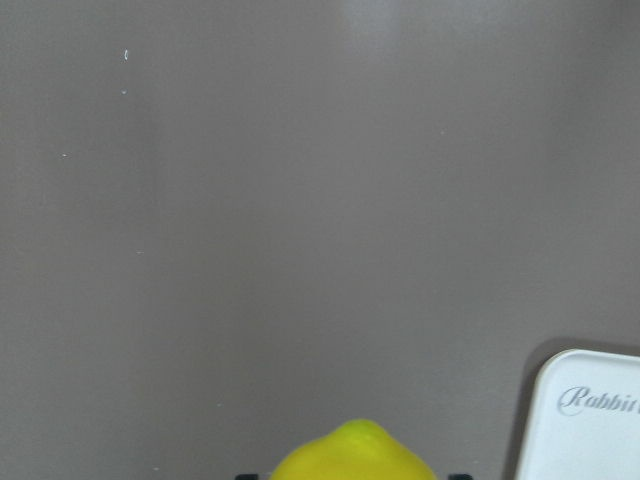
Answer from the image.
### Is the spot at pixel (440, 158) in excess of 10 in from the lens? Yes or no?
Yes.

### is the spot at pixel (9, 26) nearer to camera compared to the spot at pixel (631, 400)
Yes or no?
Yes.

### Depth reading at the spot at pixel (167, 154)? Use inches. A rough figure will do. Reply in plain English.
14 in or so.

### depth from camera for the spot at pixel (397, 67)
Use inches. A rough figure will do. Reply in plain English.
The depth is 15 in.

### how far is the spot at pixel (205, 24) from the spot at pixel (167, 154) in real life
Use inches. A rough figure will do. Reply in plain English.
About 4 in, straight-line.

### Find the distance between the spot at pixel (397, 67) and the spot at pixel (131, 252). Use inches. A rough figure will do. Reply in plain English.
It's about 10 in.

### Let me know the depth of the spot at pixel (131, 252). Use inches. A rough figure will do. Reply in plain English.
It's about 15 in away.

### I'd like the distance from the camera to the spot at pixel (205, 24). Use inches. A rough figure will do. Reply in plain English.
The spot at pixel (205, 24) sits about 14 in away.

